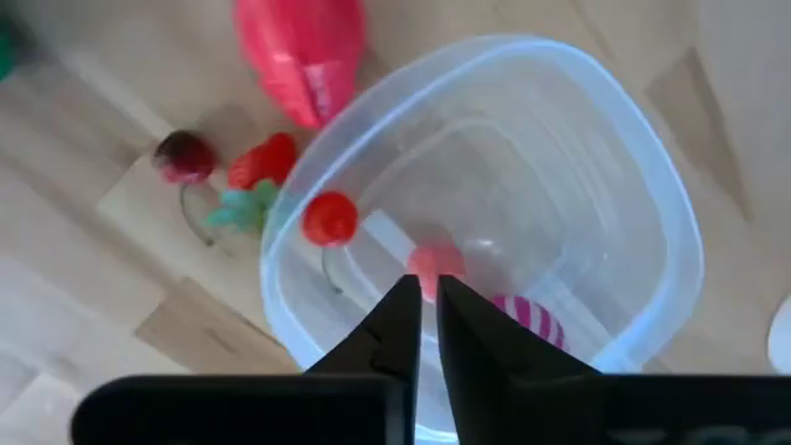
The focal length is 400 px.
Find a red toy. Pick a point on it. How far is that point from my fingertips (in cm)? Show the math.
Where the fingertips would meet: pixel (435, 296), depth ≈ 11.0 cm
Red toy: pixel (267, 162), depth ≈ 15.6 cm
Forward = object depth − fingertip depth = 15.6 − 11.0 = 4.6 cm
Right of the fingertips ≈ -6.1 cm
Down from the fingertips ≈ -4.4 cm
Total distance = √(forward² + right² + down²) = √(4.6² + (-6.1)² + (-4.4)²) = 8.8 cm
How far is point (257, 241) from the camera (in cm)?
17.8
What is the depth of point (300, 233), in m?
0.179
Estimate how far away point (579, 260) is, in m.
0.215
